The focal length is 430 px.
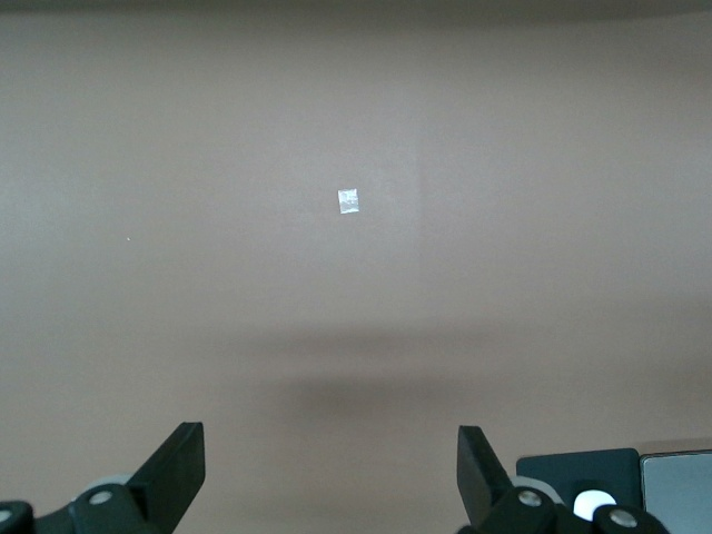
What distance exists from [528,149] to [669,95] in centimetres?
18.8

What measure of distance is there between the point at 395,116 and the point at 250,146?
19.0cm

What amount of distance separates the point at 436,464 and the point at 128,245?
50.4 centimetres

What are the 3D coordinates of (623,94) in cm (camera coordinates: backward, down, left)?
(-54.3, -22.6, -33.6)

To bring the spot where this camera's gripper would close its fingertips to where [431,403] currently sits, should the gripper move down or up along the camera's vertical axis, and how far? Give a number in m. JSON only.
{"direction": "down", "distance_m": 0.112}

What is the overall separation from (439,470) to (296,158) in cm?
45.4

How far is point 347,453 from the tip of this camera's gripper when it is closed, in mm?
451

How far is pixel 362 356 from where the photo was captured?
0.570 m

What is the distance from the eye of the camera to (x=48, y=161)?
56.4cm

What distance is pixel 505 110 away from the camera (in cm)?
54.8

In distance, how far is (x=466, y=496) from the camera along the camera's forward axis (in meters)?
0.135

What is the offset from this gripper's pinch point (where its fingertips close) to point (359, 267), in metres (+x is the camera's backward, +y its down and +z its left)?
(-0.399, -0.068, -0.011)

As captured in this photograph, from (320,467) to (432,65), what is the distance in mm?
548

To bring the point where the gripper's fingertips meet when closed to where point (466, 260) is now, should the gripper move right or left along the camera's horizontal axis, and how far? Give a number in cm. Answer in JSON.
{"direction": "right", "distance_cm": 14.9}

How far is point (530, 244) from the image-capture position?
1.828 ft

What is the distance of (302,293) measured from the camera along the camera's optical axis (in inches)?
22.29

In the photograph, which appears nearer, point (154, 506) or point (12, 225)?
point (154, 506)

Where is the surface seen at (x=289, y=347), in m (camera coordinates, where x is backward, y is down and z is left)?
(-0.571, 0.100, 0.092)

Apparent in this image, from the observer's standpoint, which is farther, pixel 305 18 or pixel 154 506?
pixel 305 18

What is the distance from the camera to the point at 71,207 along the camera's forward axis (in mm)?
567

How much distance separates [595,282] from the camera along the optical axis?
0.558 meters

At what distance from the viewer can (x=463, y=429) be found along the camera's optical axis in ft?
0.464

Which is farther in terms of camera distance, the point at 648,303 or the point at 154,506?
the point at 648,303

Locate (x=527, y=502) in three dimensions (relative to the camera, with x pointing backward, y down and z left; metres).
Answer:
(-0.102, 0.055, -0.040)

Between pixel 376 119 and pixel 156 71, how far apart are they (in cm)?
29.2
